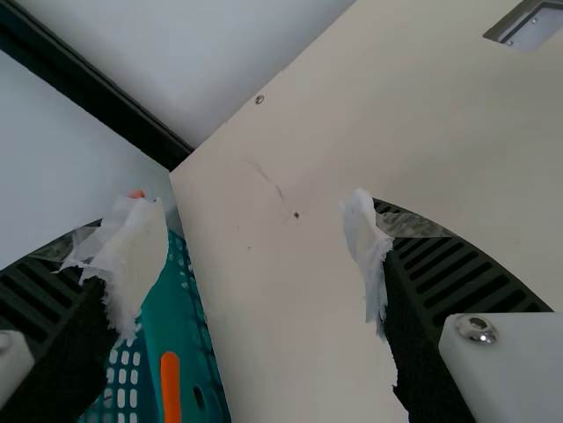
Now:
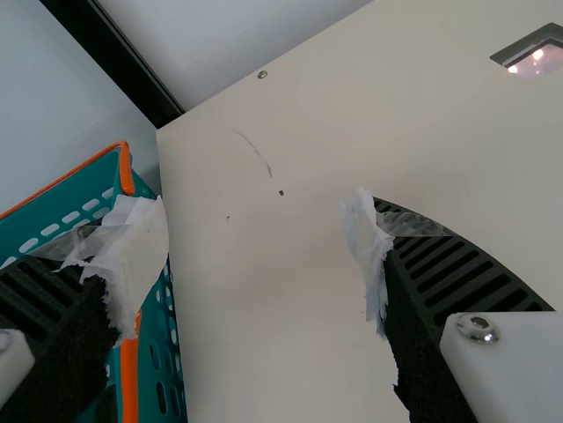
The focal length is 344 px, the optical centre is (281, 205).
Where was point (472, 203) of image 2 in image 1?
[491, 192]
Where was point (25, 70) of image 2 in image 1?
[42, 143]
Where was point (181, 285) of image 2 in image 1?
[214, 321]
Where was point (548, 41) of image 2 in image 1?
[542, 6]
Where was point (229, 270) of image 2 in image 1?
[258, 302]
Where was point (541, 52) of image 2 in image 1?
[535, 19]
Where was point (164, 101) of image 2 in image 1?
[170, 144]
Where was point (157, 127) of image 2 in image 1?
[170, 170]
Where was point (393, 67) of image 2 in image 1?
[385, 66]
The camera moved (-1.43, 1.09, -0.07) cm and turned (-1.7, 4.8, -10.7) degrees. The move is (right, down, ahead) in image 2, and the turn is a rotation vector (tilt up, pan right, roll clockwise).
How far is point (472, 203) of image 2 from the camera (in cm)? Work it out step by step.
Same point in image 1: (491, 192)
Lens distortion: small
Without the rotation = (491, 192) rotated by (1.7, -4.8, 10.7) degrees = (453, 217)
Shift in x = 453 − 472 = -19 px
Pixels from centre = 453 − 281 = 172 px
Depth = (focal length × move right − pixels from centre × move ahead) ÷ shift = (344 × (-1.43) − 172 × (-0.07)) ÷ (-19) = (-491.92 − (-12.04)) ÷ (-19) = -479.88 ÷ (-19) = 25.3 cm
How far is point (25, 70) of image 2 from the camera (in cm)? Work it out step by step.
Same point in image 1: (42, 143)
Lens distortion: small
Without the rotation = (42, 143) rotated by (1.7, -4.8, 10.7) degrees = (13, 79)
Shift in x = 13 − 25 = -12 px
Pixels from centre = 13 − 281 = -268 px
Depth = (focal length × move right − pixels from centre × move ahead) ÷ shift = (344 × (-1.43) − (-268) × (-0.07)) ÷ (-12) = (-491.92 − 18.76) ÷ (-12) = -510.68 ÷ (-12) = 42.6 cm
